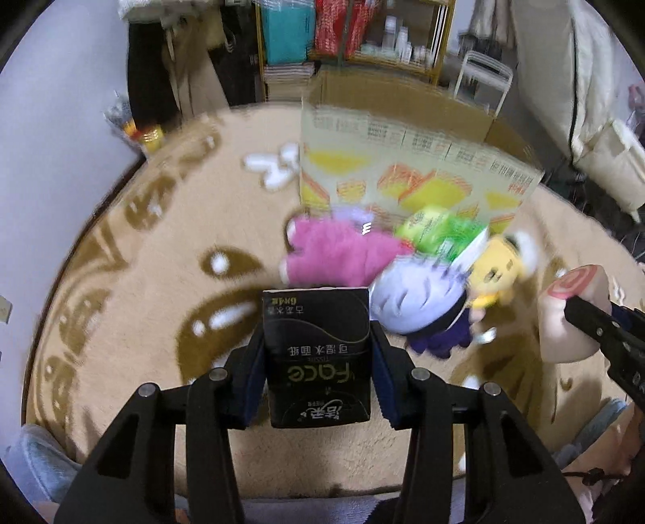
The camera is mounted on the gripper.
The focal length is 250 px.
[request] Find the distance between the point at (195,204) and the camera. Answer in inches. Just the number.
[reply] 10.3
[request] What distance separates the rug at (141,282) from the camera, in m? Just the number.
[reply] 0.208
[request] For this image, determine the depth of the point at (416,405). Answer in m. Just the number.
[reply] 0.066
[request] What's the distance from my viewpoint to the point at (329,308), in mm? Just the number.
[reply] 103
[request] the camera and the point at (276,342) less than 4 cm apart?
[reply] no
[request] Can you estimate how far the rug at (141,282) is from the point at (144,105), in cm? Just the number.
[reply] 88.0
